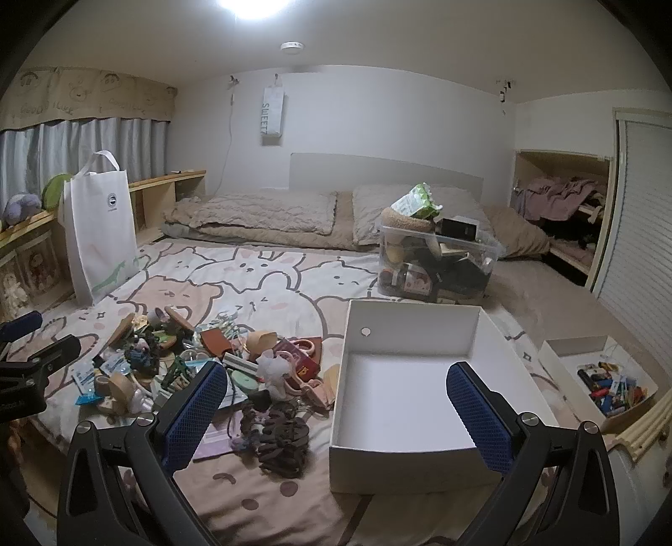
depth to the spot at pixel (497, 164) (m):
1.26
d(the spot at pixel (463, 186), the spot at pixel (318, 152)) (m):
0.88
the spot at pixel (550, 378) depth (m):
0.40
